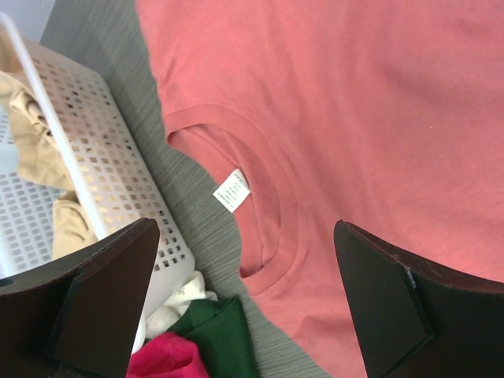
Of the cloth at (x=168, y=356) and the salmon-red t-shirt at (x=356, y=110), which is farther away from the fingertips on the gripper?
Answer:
The cloth
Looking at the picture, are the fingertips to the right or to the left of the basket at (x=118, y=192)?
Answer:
Right
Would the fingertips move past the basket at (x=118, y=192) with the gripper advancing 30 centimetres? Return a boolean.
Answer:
True
